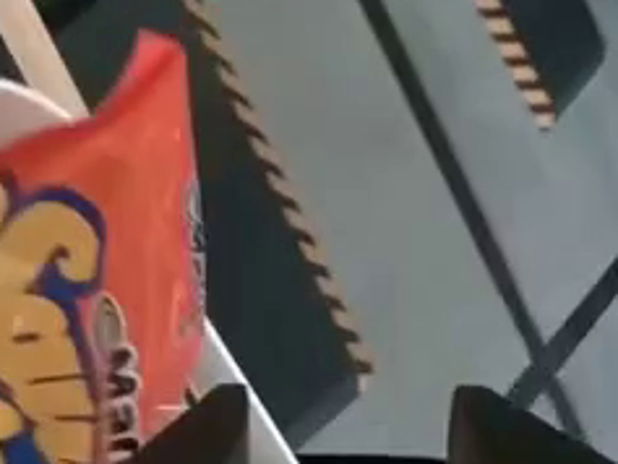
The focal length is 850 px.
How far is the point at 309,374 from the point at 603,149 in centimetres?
122.7

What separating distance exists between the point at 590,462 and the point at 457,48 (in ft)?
6.046

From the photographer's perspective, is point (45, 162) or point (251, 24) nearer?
point (45, 162)

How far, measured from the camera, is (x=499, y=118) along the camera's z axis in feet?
6.254

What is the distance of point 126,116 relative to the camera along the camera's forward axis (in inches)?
5.07

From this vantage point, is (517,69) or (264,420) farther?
(517,69)

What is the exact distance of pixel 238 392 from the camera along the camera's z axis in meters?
0.101

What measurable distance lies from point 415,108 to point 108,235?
5.324ft

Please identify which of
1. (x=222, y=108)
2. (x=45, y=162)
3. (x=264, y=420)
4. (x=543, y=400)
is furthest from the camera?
(x=543, y=400)

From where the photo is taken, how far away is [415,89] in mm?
1728

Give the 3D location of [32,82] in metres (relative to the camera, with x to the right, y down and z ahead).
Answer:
(-0.070, -0.038, 0.215)

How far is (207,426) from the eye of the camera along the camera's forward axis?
8.9cm

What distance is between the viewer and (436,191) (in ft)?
5.558

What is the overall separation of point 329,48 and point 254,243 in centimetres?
44.6

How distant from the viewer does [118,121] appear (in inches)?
5.08

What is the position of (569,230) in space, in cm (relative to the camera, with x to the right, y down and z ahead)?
(61.0, -0.1, 201.7)

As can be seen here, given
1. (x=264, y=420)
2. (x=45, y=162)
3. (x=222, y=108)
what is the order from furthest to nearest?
1. (x=222, y=108)
2. (x=264, y=420)
3. (x=45, y=162)

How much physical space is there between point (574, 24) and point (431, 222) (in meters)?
0.897

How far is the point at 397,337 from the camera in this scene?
5.008 feet

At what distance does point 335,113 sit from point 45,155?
143.1 cm

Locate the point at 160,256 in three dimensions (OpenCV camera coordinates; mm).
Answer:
(-24, 4, 133)

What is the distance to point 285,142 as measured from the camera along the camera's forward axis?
4.722ft
